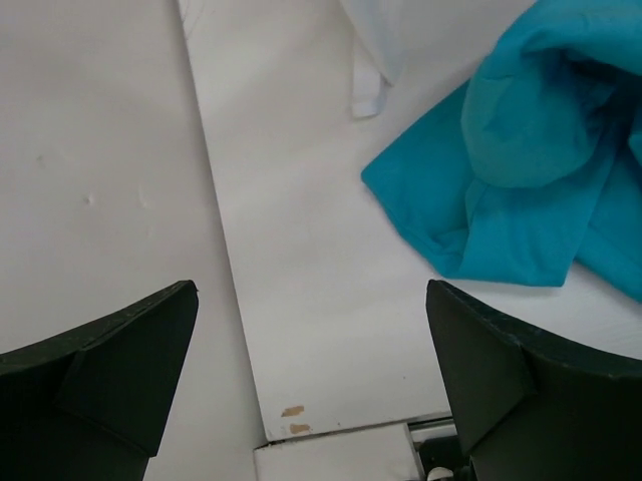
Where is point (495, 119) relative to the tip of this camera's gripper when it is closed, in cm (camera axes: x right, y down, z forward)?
(10.4, -8.8, 7.3)

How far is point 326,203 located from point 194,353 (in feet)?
0.712

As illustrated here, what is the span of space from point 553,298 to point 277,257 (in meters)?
0.279

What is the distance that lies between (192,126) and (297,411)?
15.97 inches

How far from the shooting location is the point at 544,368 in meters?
0.068

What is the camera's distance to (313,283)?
0.427 meters

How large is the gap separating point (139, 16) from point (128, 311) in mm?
584

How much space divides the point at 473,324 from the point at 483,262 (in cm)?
23.1

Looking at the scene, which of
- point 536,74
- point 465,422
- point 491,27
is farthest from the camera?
point 491,27

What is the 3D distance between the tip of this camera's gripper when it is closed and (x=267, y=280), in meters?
0.316

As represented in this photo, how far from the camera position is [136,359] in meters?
0.102

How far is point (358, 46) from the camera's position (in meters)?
0.390

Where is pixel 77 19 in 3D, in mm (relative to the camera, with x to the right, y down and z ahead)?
(-281, -259, 443)

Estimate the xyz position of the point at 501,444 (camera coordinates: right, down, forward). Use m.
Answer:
(0.039, 0.044, 0.086)

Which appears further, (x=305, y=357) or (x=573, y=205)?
(x=305, y=357)

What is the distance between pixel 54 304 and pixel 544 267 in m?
0.389

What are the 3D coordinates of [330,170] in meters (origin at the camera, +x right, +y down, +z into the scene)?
(0.007, -0.082, 0.430)

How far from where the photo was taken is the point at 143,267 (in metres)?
0.408

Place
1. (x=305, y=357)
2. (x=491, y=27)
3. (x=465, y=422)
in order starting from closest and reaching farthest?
(x=465, y=422) → (x=491, y=27) → (x=305, y=357)

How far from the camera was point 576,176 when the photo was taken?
28.3 centimetres

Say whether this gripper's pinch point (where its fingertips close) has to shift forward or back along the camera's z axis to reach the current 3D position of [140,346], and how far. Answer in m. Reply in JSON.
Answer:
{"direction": "back", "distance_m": 0.045}

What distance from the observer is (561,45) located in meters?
0.178

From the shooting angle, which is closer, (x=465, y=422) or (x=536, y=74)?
(x=465, y=422)

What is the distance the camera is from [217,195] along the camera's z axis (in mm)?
516

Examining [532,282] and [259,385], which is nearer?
[532,282]

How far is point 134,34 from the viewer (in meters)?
0.519

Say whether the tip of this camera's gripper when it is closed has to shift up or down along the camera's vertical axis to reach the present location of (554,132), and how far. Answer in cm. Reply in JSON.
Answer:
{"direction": "up", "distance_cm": 9.0}
